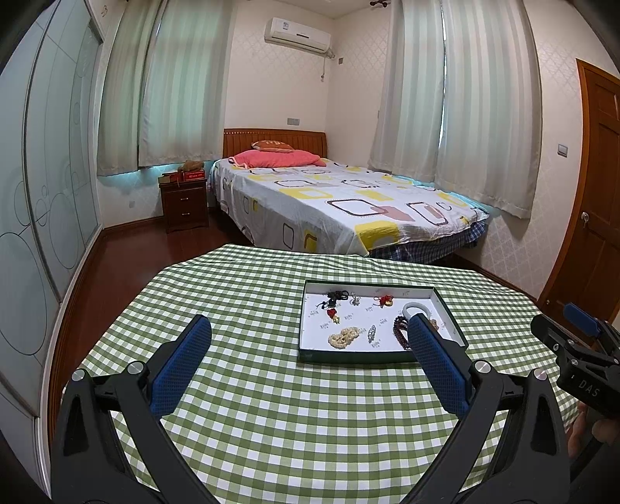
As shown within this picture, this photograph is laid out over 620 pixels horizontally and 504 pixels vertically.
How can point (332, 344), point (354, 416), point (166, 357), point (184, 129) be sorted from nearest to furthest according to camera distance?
1. point (166, 357)
2. point (354, 416)
3. point (332, 344)
4. point (184, 129)

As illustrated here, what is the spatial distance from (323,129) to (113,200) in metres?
2.71

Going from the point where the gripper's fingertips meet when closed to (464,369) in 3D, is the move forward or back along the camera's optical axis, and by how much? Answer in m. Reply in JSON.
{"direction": "back", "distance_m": 0.064}

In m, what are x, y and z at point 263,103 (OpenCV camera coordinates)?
(-0.547, -1.694, 2.349)

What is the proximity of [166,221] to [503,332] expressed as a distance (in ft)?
7.97

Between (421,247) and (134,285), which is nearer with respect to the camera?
(421,247)

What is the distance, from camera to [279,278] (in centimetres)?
60.5

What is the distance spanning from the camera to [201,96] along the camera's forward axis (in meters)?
1.84

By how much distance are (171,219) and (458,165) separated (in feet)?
8.38

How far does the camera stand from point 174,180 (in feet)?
6.07

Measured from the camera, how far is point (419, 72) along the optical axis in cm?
154.8

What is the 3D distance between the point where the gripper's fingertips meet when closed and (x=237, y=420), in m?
0.27

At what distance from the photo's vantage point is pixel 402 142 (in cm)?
192.9

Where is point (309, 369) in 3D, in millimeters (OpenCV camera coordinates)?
(-1, 199, 364)

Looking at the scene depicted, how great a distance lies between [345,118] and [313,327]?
9.174 ft

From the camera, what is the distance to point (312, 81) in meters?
2.52

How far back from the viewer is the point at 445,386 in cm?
6.9

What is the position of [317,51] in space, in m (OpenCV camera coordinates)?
(0.094, -2.552, 2.290)

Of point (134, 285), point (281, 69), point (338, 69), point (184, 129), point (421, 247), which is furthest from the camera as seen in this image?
point (338, 69)

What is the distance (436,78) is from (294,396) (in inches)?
91.21

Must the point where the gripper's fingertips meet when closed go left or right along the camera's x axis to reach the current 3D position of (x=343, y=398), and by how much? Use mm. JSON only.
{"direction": "right", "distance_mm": 51}

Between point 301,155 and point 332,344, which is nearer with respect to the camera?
point 332,344

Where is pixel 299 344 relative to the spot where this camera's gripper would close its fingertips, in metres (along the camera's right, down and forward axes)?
(-0.018, 0.120, 0.239)

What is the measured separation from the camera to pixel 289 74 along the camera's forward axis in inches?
91.81

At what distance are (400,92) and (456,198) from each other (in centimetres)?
113.1

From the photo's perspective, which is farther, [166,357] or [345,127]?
[345,127]

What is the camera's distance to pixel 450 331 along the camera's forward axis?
0.44m
